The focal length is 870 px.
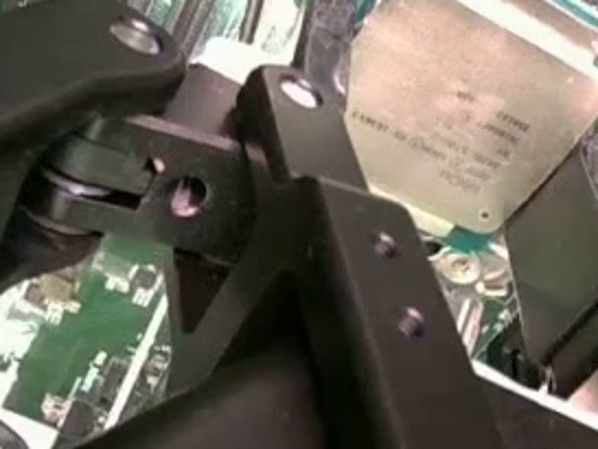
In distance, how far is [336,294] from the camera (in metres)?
0.082

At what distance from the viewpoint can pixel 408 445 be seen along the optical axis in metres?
0.068

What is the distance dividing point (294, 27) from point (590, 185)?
59 millimetres

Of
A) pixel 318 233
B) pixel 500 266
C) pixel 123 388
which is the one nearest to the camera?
pixel 318 233

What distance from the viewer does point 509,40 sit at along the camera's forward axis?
0.140m

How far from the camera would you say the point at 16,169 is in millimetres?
94

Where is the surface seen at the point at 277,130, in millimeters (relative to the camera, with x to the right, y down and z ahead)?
(-2, -11, 106)

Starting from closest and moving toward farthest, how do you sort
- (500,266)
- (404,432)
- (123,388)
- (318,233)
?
(404,432) < (318,233) < (500,266) < (123,388)

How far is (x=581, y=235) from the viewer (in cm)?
14.2

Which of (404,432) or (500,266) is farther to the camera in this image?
(500,266)

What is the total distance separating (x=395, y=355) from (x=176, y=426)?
0.065 ft

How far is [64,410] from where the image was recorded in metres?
0.230

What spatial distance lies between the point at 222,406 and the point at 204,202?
0.044m

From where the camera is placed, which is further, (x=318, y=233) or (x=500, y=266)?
(x=500, y=266)

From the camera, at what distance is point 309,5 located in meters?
0.145

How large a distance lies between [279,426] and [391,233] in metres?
0.027

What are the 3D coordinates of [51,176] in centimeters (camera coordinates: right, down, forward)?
(-2.8, -0.5, 10.5)

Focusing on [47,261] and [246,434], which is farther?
[47,261]

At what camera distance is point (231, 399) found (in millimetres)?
75

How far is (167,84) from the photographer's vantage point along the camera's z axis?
10.9 cm

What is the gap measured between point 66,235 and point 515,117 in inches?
3.15

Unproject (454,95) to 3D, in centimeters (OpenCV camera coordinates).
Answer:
(2.7, -2.2, 14.8)

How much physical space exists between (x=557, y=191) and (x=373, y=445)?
3.75 inches
